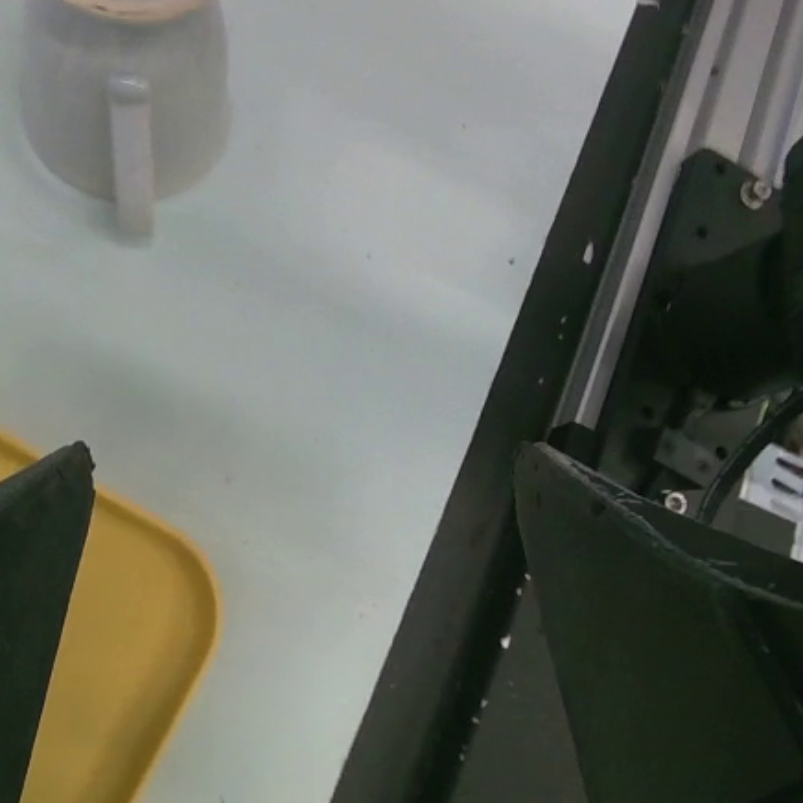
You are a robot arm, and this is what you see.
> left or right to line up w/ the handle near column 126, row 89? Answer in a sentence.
With the gripper as reference, the handle near column 126, row 89 sits to the left.
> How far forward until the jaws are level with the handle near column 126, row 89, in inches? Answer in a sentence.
Projected onto the approach axis, the distance from the fingertips to the handle near column 126, row 89 comes to 5.4 in.
